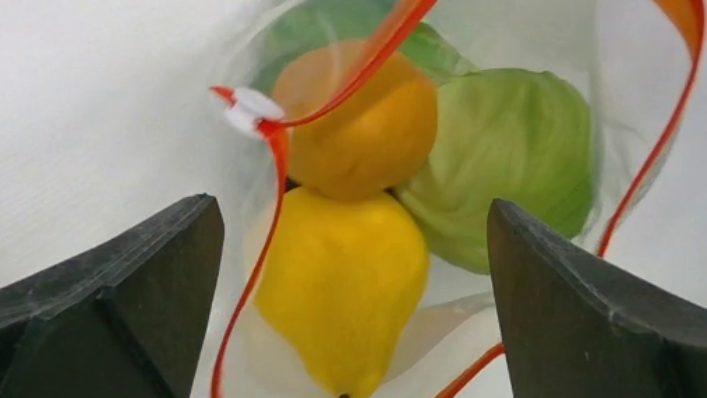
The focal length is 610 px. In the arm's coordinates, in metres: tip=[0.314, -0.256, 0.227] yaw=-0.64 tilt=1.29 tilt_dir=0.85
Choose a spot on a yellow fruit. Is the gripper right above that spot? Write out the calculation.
Yellow fruit: pixel (343, 279)
Going straight down, the gripper lands at: (287, 280)
Gap right in the picture ≈ 0.021 m
Gap up in the picture ≈ 0.000 m
Picture right, in the arm's axes = (cos(yaw), sin(yaw)) = (cos(-0.64), sin(-0.64)) = (0.802, -0.597)
Picture up, in the arm's axes = (-sin(yaw), cos(yaw)) = (0.597, 0.802)
Move = gap right × picture right + gap up × picture up = 0.021 × (0.802, -0.597) + 0.000 × (0.597, 0.802) = (0.017, -0.013) m
New position = tip + move = (0.314, -0.256) + (0.017, -0.013) = (0.331, -0.269) m
Distance to move = √(0.017² + (-0.013)²) = 0.021 m
Lined up (within 0.02 m)? 0.021 ≥ 0.02, so no
